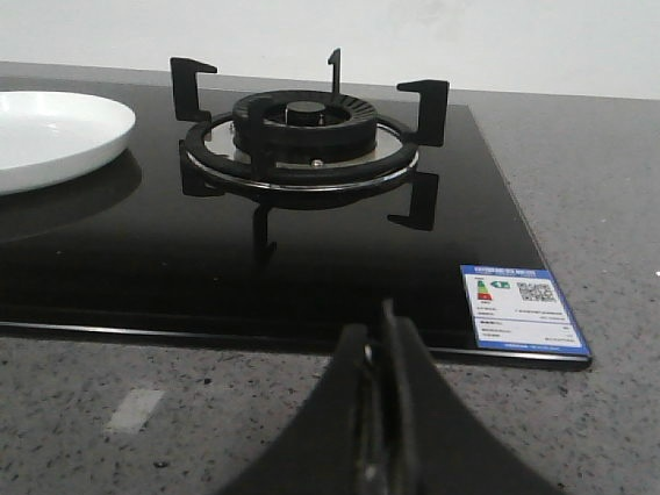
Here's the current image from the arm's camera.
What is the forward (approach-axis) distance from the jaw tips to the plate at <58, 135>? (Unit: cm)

32.2 centimetres

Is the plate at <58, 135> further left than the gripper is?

Yes

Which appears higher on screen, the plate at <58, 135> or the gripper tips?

The plate at <58, 135>

